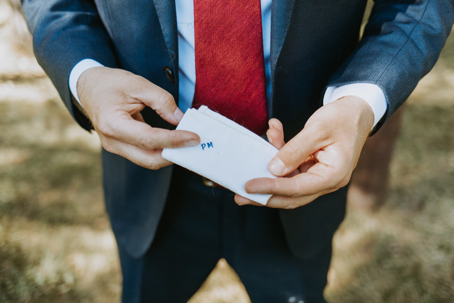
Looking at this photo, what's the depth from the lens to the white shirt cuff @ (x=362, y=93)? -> 49.8 centimetres from the camera.
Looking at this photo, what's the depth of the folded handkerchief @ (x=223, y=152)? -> 45.3 centimetres from the camera.
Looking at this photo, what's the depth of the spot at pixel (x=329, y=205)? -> 67.4 centimetres from the camera.
